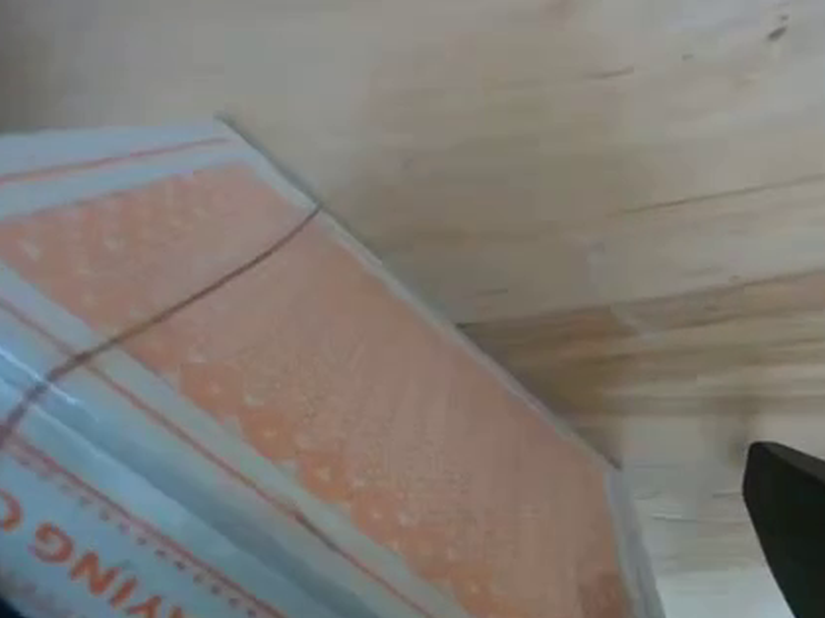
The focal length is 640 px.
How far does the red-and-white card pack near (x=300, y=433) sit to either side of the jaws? I'd say 2.7 centimetres left.
